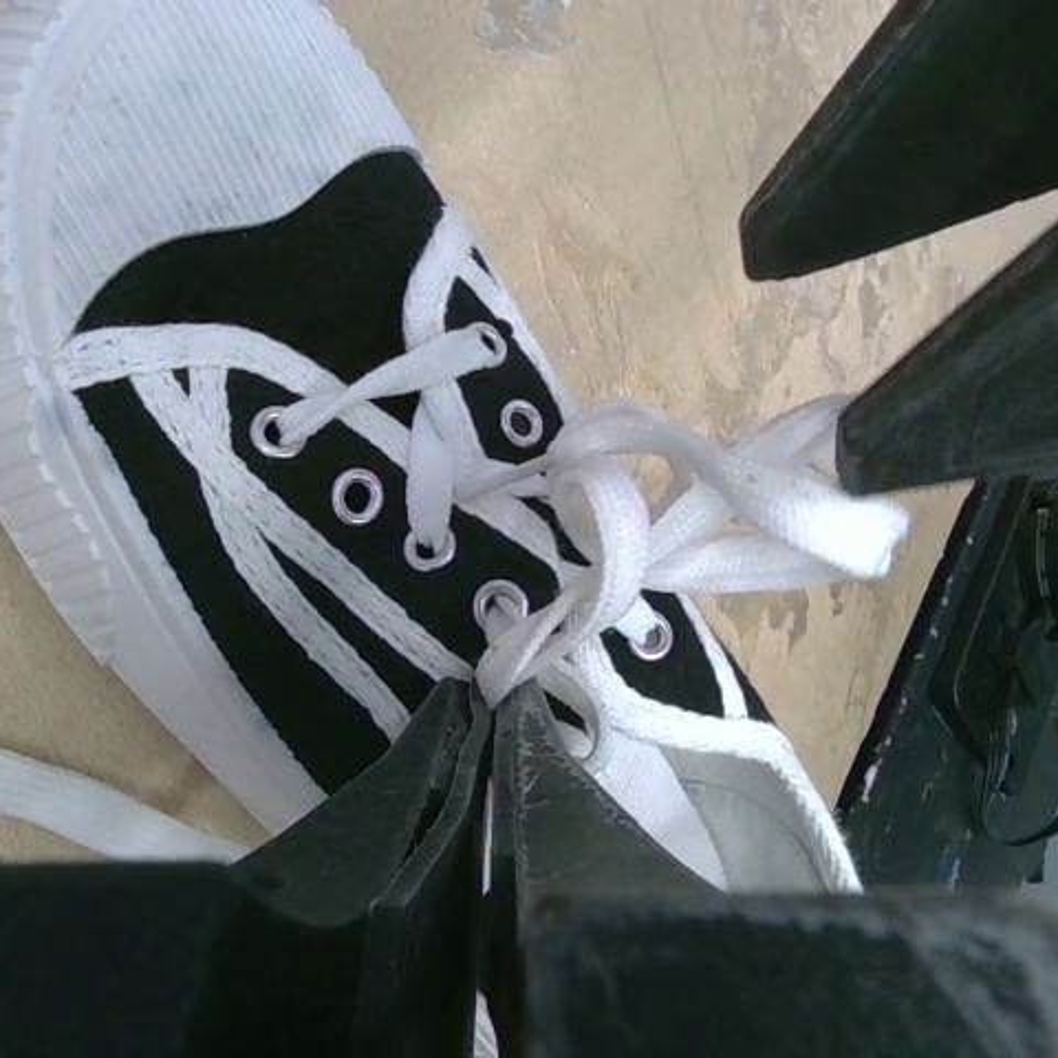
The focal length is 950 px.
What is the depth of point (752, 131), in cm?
30.5
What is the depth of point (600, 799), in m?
0.093
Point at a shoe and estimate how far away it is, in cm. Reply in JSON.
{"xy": [325, 508], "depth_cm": 14.8}
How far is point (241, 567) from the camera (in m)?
0.143
